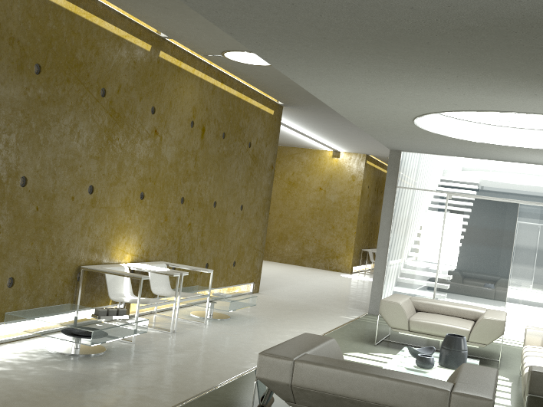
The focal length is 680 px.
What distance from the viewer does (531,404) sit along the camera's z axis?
4.97 m

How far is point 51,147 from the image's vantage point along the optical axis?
251 inches

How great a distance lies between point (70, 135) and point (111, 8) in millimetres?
1394

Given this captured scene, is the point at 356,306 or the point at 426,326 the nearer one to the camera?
the point at 426,326

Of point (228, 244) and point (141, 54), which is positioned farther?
point (228, 244)

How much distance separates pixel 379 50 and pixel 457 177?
248 inches

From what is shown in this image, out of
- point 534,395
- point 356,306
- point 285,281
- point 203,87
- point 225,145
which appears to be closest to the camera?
point 534,395

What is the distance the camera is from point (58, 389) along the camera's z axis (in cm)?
495

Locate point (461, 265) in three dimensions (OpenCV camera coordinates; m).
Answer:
(2.97, 0.97, 10.52)

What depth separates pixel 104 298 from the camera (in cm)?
749

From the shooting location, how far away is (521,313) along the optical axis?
33.4ft

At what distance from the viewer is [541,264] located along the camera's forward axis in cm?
1012

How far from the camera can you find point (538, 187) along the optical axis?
33.6 feet

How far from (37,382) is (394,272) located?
6.93 meters

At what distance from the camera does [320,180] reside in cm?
1886

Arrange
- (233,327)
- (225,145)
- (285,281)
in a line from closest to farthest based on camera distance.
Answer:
(233,327) < (225,145) < (285,281)

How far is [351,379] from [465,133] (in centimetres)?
526

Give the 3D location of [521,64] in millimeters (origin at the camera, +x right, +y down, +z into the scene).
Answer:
(1710, -951, 4623)

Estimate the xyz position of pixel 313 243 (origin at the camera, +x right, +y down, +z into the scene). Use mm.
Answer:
(1164, 1109, 18838)

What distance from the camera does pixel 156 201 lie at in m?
8.27

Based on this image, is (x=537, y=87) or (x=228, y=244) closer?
(x=537, y=87)

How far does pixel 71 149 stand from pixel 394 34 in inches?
143

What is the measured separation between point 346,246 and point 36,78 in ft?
43.5
